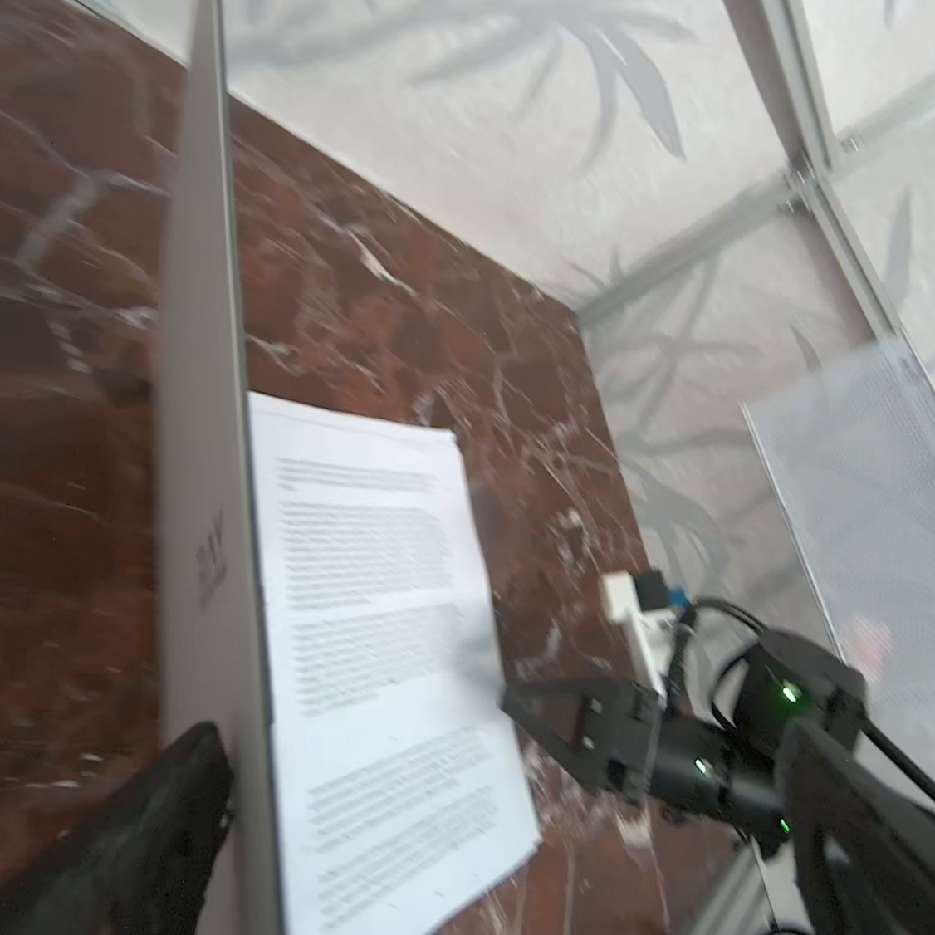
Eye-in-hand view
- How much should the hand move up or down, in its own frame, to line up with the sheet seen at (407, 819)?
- 265 millimetres down
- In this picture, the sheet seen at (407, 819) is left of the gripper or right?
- left
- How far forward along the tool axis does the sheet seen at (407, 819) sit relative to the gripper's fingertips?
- roughly 148 millimetres
